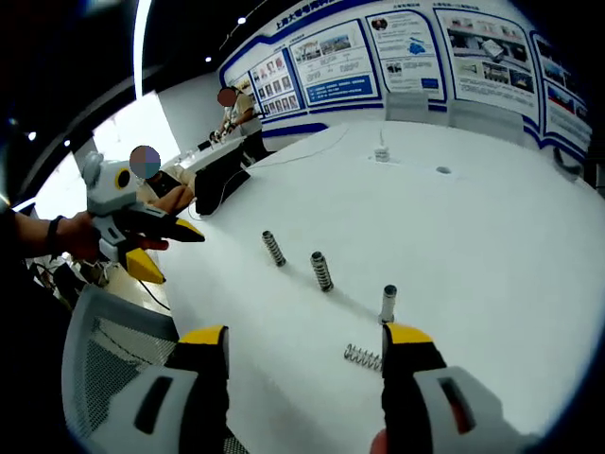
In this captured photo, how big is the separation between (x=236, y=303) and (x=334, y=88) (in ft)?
8.724

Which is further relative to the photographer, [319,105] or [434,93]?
[319,105]

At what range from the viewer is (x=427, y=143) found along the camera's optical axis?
53.6 cm

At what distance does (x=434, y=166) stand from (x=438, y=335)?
0.412 m

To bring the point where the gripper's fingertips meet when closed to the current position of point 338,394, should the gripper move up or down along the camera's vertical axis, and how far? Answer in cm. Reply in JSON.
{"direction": "down", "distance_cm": 8.4}

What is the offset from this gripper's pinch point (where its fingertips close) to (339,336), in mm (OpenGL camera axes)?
(30, -44, -59)

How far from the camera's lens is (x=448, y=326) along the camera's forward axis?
150 millimetres

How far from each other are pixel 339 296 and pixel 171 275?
347mm

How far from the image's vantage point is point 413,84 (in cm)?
135.3

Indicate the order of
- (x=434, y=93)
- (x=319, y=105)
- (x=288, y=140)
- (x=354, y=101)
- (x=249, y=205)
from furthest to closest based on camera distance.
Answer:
(x=288, y=140) → (x=319, y=105) → (x=354, y=101) → (x=434, y=93) → (x=249, y=205)

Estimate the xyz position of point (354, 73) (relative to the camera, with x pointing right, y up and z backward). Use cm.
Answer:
(55.7, 185.0, -168.1)

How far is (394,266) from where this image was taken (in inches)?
9.15

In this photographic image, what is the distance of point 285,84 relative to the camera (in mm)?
2411

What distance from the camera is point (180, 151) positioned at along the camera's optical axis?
339.1 centimetres

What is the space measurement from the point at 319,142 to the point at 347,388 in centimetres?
83.1

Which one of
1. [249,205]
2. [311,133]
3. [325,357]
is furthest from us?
[311,133]

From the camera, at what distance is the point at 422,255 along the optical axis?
0.754ft

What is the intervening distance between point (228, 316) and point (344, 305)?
154 millimetres

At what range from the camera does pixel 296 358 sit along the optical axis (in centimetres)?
17.5

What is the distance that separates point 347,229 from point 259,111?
3.857 meters

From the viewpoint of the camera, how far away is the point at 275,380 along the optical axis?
160mm

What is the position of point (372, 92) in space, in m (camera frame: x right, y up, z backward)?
(0.748, 1.600, -1.730)

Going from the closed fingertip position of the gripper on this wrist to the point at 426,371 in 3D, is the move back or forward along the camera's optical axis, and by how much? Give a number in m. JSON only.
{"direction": "back", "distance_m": 0.072}

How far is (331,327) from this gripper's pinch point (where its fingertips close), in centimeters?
8.2

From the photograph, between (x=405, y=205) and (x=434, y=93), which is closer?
(x=405, y=205)

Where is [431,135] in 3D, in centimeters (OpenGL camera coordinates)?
(49.2, 38.8, -60.0)
